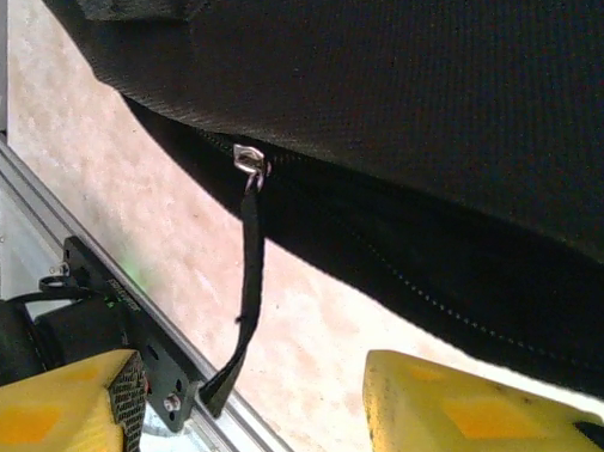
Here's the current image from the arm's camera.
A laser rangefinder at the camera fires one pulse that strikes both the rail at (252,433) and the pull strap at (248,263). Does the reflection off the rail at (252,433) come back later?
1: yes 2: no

1

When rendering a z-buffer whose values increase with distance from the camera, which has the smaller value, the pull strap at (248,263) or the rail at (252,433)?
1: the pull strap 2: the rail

1

